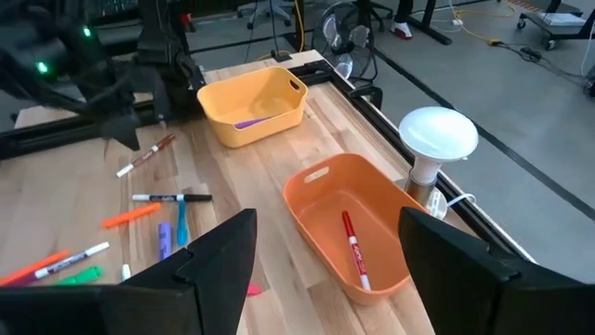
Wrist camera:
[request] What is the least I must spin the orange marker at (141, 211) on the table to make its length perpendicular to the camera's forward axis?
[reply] 26°
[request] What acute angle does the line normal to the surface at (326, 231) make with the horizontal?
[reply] 89°
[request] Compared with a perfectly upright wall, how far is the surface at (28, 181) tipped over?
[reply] 90°
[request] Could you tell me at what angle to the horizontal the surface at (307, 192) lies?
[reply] 83°
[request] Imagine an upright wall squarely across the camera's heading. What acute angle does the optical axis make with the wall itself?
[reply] 45°
